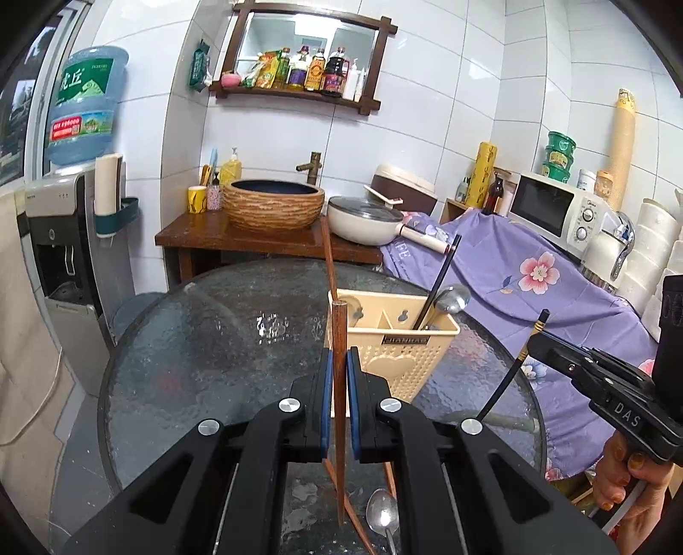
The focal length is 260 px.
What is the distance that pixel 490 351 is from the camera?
1.647ft

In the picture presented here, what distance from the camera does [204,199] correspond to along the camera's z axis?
0.956m

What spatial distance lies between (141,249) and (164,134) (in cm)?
42.9

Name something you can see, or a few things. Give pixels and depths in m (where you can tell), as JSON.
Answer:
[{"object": "woven basin", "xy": [273, 205], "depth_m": 0.773}, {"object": "cream utensil holder", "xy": [397, 346], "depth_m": 0.260}, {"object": "brown wooden chopstick", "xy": [340, 410]}, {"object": "white pan", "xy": [367, 222], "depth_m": 0.837}, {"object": "microwave", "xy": [555, 209], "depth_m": 0.726}, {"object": "water dispenser", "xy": [64, 239]}]

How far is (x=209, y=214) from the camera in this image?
3.135 feet

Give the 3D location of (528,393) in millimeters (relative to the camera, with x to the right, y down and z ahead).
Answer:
(374, 213, 392)

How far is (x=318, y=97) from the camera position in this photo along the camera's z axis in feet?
2.970

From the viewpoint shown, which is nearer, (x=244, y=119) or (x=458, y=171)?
(x=244, y=119)

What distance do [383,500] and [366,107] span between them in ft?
4.218

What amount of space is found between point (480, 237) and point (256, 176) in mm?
1040

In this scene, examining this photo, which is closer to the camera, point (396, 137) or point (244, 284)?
point (244, 284)

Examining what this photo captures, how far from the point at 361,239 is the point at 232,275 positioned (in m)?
0.462

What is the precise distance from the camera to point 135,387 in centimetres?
26.5

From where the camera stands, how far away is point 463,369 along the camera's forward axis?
1.448 feet

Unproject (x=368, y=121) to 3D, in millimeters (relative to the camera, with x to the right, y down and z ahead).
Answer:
(131, -781, 1055)

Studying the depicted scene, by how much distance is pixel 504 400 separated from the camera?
1.234 ft

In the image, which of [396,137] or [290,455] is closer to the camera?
[290,455]

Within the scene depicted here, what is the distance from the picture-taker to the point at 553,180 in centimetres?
71.5
